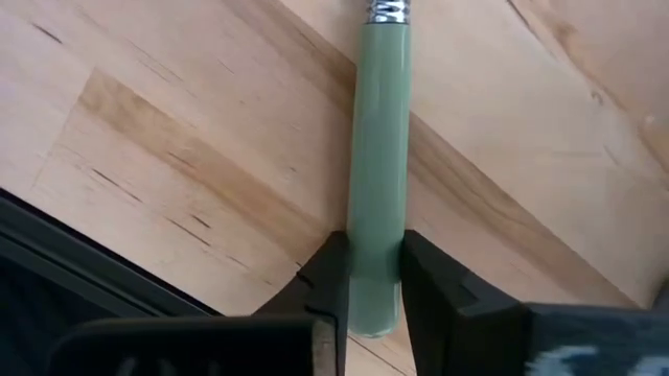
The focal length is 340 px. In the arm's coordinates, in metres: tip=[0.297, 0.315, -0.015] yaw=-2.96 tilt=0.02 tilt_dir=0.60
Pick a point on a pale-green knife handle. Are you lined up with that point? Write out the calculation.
Pale-green knife handle: at (377, 193)
Spot straight below the gripper: (373, 246)
Gap right in the image ≈ -0.001 m
Gap up in the image ≈ 0.026 m
Image right, in the arm's axes = (cos(yaw), sin(yaw)) = (cos(-2.96), sin(-2.96)) = (-0.984, -0.181)
Image up, in the arm's axes = (-sin(yaw), cos(yaw)) = (0.181, -0.984)
Move = gap right × image right + gap up × image up = -0.001 × (-0.984, -0.181) + 0.026 × (0.181, -0.984) = (0.006, -0.025) m
Target = tip + move = (0.297, 0.315) + (0.006, -0.025) = (0.303, 0.290) m
Length of the move = √(0.006² + (-0.025)²) = 0.026 m
Lined up (within 0.02 m)? 0.026 ≥ 0.02, so no
